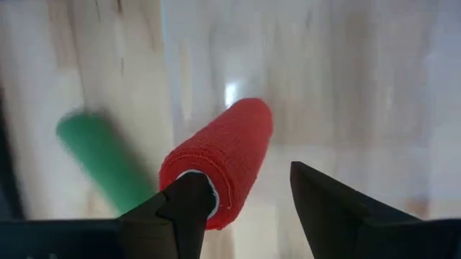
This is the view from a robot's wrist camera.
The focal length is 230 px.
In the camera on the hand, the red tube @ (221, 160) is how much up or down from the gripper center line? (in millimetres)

Up: 12 millimetres

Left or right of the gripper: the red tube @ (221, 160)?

Left

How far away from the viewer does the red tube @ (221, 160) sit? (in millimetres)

94 millimetres

